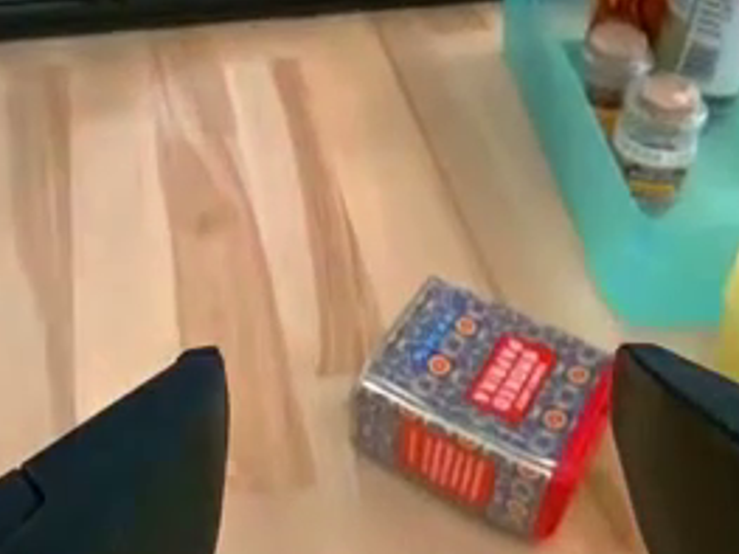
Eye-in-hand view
With the gripper fingers opening to 20 cm, is the small patterned red-edged box at (481, 397) too wide to fit between them? (Y/N)
N
Without touching the camera, which way should the small patterned red-edged box at (481, 397) be moved sideways so that it's centred horizontally in the frame?
left
